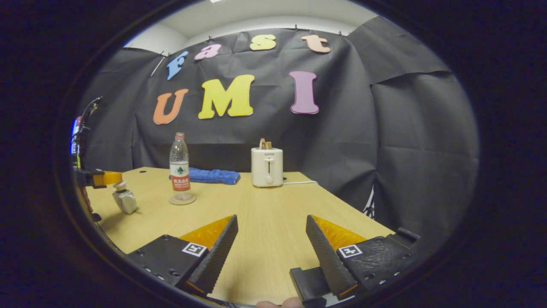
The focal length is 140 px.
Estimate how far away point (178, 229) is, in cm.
20.0
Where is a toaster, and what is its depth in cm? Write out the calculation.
Pixel: (267, 167)
Endpoints: (251, 162), (283, 162)
Size in pixels = 283 - 251 = 32 px
Physical size ≈ 12.6 cm
Depth = focal length · physical size / size in pixels = 140 · 12.6 / 32 = 55.1 cm
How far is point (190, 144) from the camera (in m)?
0.72
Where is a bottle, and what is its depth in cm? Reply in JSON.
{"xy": [179, 171], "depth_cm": 32.8}
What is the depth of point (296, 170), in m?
0.76
